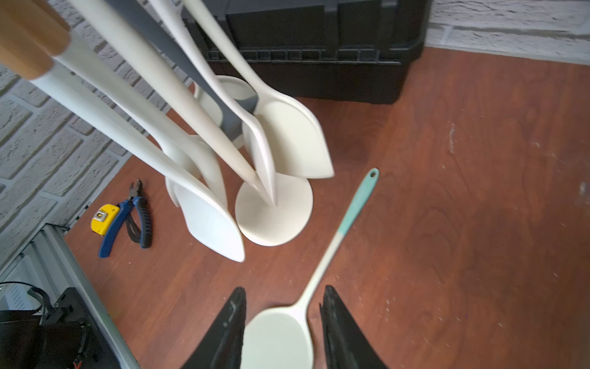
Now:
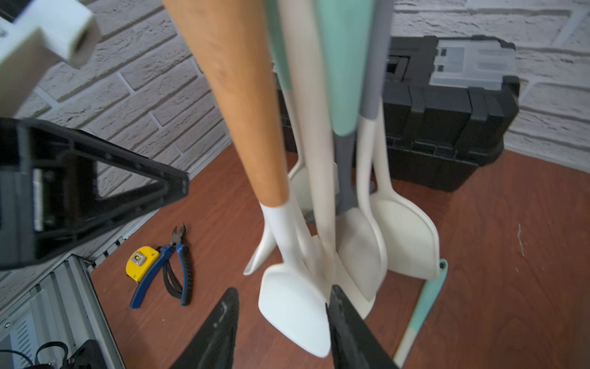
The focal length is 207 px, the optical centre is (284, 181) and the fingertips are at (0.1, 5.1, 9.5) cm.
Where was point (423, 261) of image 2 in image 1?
[316, 159]
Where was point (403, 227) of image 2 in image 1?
[292, 127]
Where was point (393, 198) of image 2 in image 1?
[274, 96]
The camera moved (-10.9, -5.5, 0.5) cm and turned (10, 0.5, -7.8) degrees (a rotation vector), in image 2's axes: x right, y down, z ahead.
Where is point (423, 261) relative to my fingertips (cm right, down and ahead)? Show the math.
Same point in image 1: (316, 159)
Lens distortion: small
Without the rotation = (316, 159) rotated by (-10, -0.5, 7.8) degrees = (314, 200)
Parallax in x = 314 - 423 = -109 px
Pixels from centre = 314 - 284 = 30 px
Depth = (focal length × move right - pixels from centre × move ahead) / parallax = (207 × (-10.9) - 30 × 0.5) / (-109) = (-2256.3 - 15) / (-109) = -2271.3 / (-109) = 20.8 cm
Right of the camera ≈ 13.9 cm
Down from the camera ≈ 7.6 cm
From the fingertips = (right, down, depth) - fingertips = (13.9, 7.6, 20.8) - (0.1, 5.1, 9.5) = (13.8, 2.5, 11.3) cm
Would the fingertips close on that exact spot? no
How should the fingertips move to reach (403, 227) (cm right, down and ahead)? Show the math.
Same point in image 1: (292, 127)
Lens distortion: small
Without the rotation = (292, 127) rotated by (-10, -0.5, 7.8) degrees = (295, 166)
Parallax in x = 295 - 403 = -108 px
Pixels from centre = 295 - 284 = 11 px
Depth = (focal length × move right - pixels from centre × move ahead) / parallax = (207 × (-10.9) - 11 × 0.5) / (-108) = (-2256.3 - 5.5) / (-108) = -2261.8 / (-108) = 20.9 cm
Right of the camera ≈ 12.0 cm
Down from the camera ≈ 4.3 cm
From the fingertips = (right, down, depth) - fingertips = (12.0, 4.3, 20.9) - (0.1, 5.1, 9.5) = (11.9, -0.8, 11.4) cm
Would the fingertips close on that exact spot? no
